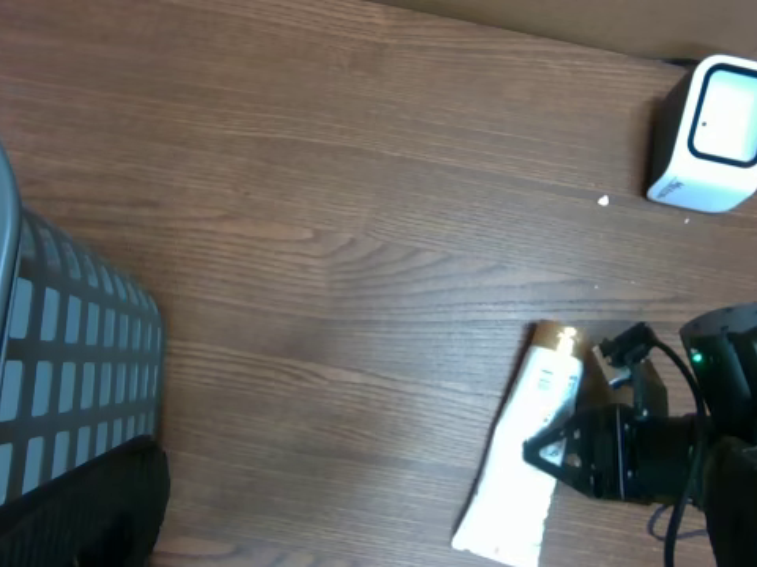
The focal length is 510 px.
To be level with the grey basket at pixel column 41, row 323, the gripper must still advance fourteen centimetres.
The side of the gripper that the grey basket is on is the left.
